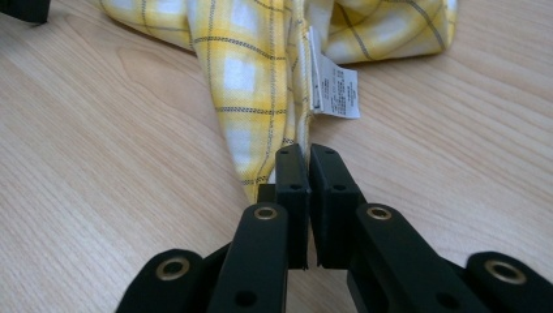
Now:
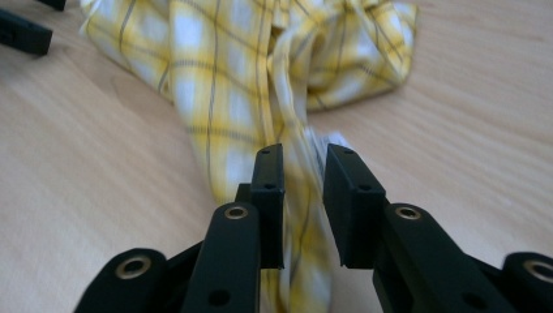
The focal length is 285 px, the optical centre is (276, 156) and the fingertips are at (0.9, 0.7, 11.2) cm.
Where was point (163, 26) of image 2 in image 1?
out of view
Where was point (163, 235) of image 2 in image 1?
[177, 222]
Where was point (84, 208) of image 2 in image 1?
[89, 192]
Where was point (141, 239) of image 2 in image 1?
[153, 226]
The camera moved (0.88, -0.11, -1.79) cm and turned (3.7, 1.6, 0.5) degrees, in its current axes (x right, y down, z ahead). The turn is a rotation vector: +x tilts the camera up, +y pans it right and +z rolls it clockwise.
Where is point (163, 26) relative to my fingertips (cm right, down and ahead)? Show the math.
Match in image 1: out of view, so can't triangulate
Depth by eye: about 18.3 cm
Right of the camera = (x - centre x) * depth / focal length = (163 - 276) * 18.3 / 285 = -7.3 cm
Down from the camera = (y - centre y) * depth / focal length = (26 - 156) * 18.3 / 285 = -8.3 cm
Offset = (right, down, depth) - fingertips = (-7.3, -8.3, 18.3) - (0.9, 0.7, 11.2) = (-8.2, -9.0, 7.1) cm
Would the fingertips close on that exact spot? no
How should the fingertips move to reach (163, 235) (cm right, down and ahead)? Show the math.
Match in image 1: (177, 222)
Lens distortion: small
Corrected for the turn = (177, 222) rotated by (-3.7, -1.6, -0.5) degrees = (167, 243)
Shift in y = 243 - 235 = 8 px, too small to triangulate
Depth by eye: about 13.5 cm
Right of the camera = (x - centre x) * depth / focal length = (163 - 276) * 13.5 / 285 = -5.4 cm
Down from the camera = (y - centre y) * depth / focal length = (235 - 156) * 13.5 / 285 = 3.7 cm
Offset = (right, down, depth) - fingertips = (-5.4, 3.7, 13.5) - (0.9, 0.7, 11.2) = (-6.3, 3.0, 2.3) cm
Would the fingertips close on that exact spot? no
